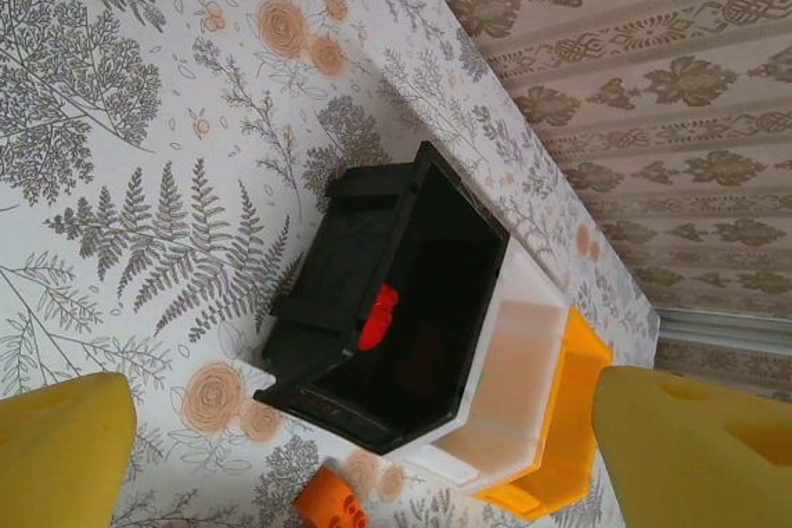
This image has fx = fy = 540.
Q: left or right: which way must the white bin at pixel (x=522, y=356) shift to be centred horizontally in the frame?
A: left
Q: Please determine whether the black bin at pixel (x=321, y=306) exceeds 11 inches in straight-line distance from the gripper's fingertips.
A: no
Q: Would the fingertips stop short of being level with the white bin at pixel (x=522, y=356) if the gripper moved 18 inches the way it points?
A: no
